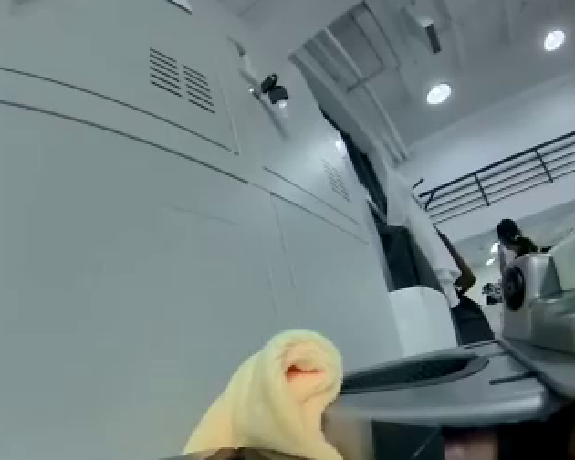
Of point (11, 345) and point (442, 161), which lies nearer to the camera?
point (11, 345)
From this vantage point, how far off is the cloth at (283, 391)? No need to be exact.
7 cm
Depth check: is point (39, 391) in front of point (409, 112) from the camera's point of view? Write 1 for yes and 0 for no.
1
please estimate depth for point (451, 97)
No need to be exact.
512 cm
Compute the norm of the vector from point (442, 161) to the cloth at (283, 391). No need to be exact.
677 cm
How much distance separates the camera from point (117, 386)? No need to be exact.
9 cm
